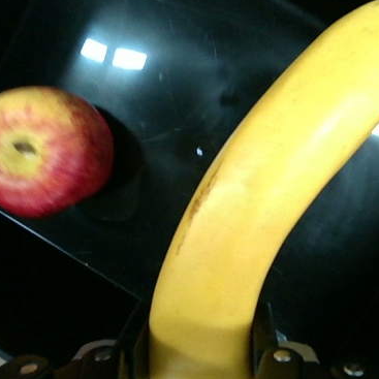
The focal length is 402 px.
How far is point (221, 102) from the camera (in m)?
0.259
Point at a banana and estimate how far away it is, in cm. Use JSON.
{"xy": [276, 215], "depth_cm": 11.8}
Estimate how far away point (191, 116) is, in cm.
26.2
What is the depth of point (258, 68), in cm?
25.6
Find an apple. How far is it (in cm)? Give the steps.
Location: (42, 150)
Opposite edges: (13, 89), (66, 206)
Size in the image = sqrt((66 - 13)**2 + (206 - 89)**2) = 128 px
Real size ~ 6.6 cm
Depth = focal length * real size / size in the image = 402 * 6.6 / 128 = 20.7 cm
